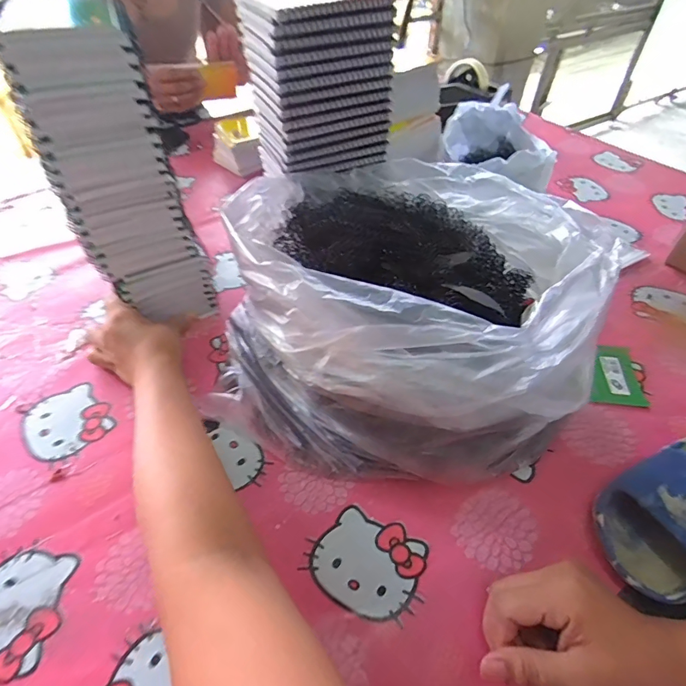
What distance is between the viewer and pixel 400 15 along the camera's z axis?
1.797 meters

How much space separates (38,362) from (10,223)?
0.314 m

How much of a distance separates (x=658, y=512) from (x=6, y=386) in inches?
23.49

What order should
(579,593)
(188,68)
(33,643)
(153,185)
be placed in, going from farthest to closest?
(188,68)
(153,185)
(33,643)
(579,593)

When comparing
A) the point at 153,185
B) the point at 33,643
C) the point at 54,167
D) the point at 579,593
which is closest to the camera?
the point at 579,593

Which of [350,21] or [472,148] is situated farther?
[472,148]

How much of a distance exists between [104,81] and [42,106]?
0.048 meters

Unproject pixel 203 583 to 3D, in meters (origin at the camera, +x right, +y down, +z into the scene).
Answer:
(-0.072, 0.124, 0.224)

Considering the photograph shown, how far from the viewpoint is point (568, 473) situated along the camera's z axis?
1.283ft

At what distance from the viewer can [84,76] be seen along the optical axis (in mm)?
322

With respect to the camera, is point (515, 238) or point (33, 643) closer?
point (33, 643)

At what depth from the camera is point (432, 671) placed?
29.2 cm

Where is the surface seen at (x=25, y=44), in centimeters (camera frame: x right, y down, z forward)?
(-21.8, -20.5, 29.8)

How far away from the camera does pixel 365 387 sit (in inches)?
12.12

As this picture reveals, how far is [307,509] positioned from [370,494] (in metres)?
0.054

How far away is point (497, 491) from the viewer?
1.232 ft

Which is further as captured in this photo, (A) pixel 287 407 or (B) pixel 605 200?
(B) pixel 605 200

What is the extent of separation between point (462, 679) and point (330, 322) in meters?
0.255

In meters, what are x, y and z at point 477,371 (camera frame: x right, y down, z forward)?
(0.094, 0.020, 0.304)

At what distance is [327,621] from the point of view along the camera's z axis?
31.0 centimetres

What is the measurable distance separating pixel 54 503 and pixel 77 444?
0.179ft

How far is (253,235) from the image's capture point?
0.379m

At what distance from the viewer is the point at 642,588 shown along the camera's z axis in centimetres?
31.2
